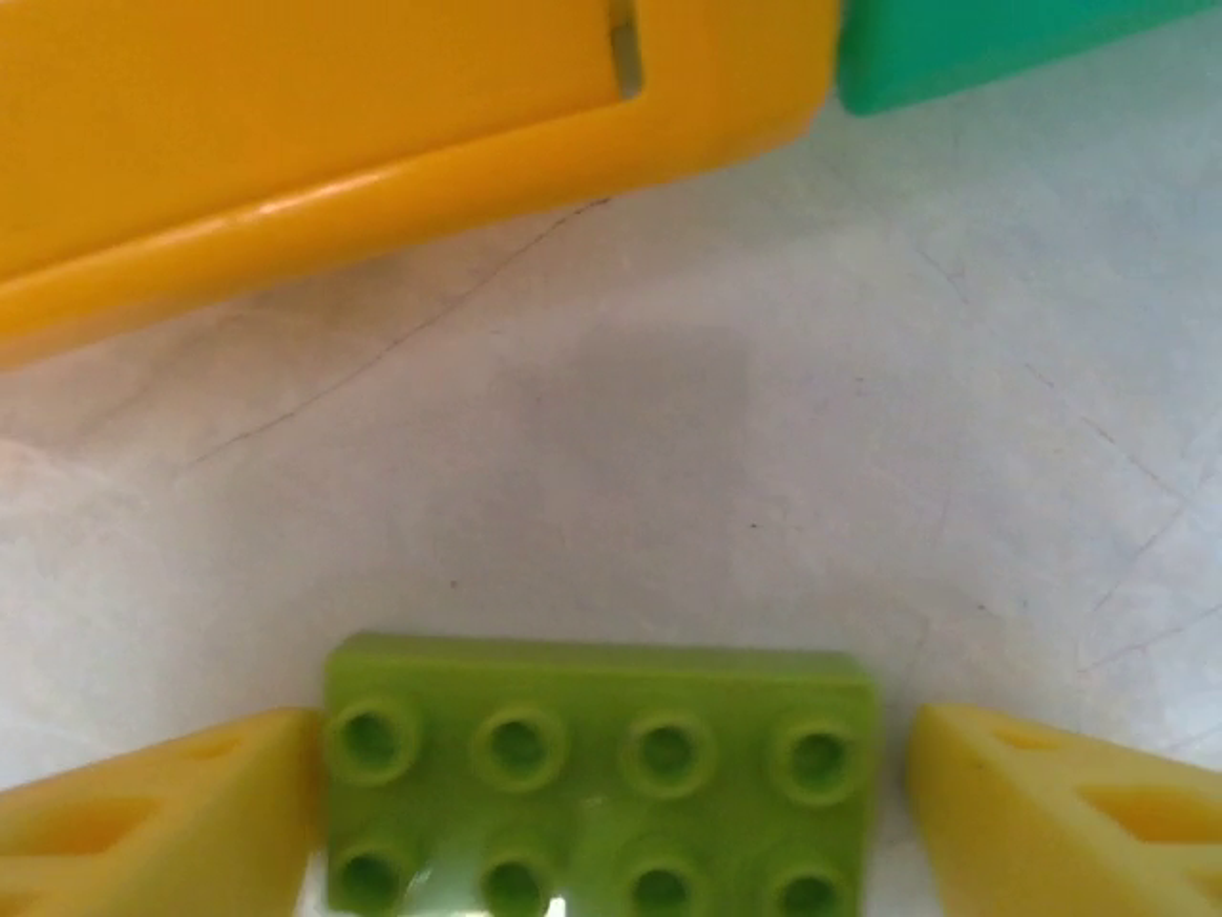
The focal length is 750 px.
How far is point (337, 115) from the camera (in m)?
0.054
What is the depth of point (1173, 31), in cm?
8.6
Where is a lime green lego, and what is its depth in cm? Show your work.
Location: (510, 778)
Edge pixels: (329, 775), (871, 775)
Size in pixels = 871 - 329 = 542 px
Physical size ≈ 6.1 cm
Depth = focal length · physical size / size in pixels = 750 · 6.1 / 542 = 8.4 cm
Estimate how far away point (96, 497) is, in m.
0.094
